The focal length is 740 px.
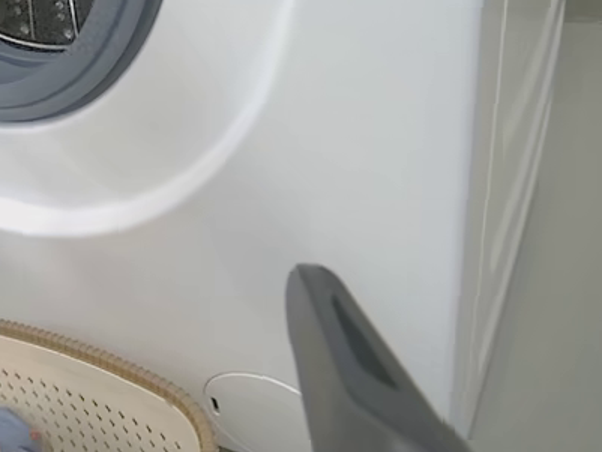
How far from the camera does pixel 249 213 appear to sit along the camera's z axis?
38.6 cm

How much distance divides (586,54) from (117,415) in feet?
2.418

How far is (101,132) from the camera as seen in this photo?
41.3 cm

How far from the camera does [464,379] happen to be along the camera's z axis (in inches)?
16.92

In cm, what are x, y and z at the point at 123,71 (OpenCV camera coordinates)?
(-9.1, -8.0, 37.9)

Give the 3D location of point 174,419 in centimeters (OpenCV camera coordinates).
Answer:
(-7.9, 12.3, 47.4)

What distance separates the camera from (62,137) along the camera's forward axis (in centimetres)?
42.8

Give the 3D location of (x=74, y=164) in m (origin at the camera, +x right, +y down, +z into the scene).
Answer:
(-0.136, -0.036, 0.439)

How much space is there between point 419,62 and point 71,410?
382 mm

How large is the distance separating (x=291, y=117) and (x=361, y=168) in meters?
0.037

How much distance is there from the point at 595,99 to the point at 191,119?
0.652 meters

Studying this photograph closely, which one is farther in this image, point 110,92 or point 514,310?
point 514,310

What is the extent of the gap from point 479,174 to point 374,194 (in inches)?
1.72

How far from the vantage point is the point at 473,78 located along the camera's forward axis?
29.8 centimetres

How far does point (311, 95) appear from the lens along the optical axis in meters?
0.324

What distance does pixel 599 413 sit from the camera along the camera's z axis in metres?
0.603

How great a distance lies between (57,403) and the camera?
0.541 metres

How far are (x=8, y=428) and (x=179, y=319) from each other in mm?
182

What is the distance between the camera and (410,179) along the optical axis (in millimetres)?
337
